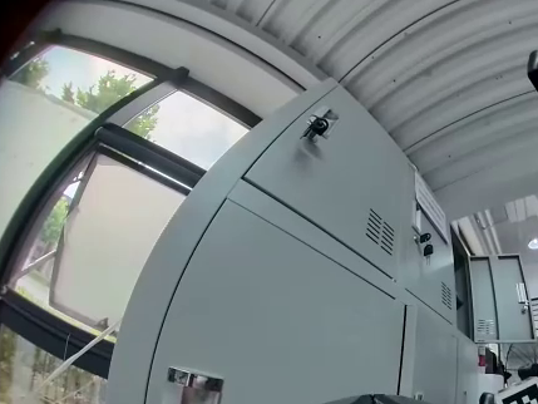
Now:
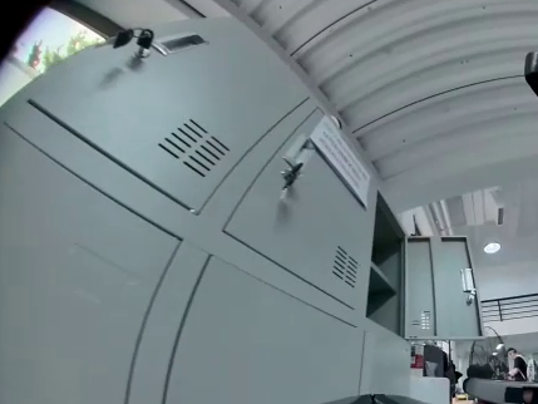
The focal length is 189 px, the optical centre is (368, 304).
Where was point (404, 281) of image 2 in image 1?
[470, 294]
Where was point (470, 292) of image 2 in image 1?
[524, 303]
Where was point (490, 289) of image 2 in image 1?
[537, 286]
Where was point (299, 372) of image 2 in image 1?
[435, 366]
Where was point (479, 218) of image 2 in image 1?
[521, 215]
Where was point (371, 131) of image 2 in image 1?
[420, 148]
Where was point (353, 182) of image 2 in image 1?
[439, 225]
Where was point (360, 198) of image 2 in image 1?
[444, 237]
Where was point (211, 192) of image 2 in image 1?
[396, 264]
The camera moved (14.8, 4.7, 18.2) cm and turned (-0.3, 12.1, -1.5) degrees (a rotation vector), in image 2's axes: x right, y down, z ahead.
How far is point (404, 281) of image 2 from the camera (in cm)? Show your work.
Match in image 1: (470, 294)
Lens distortion: too large to triangulate
Depth by eye ≈ 67.3 cm
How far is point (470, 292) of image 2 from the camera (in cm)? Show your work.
Match in image 1: (524, 303)
Lens distortion: too large to triangulate
Depth by eye ≈ 61.3 cm
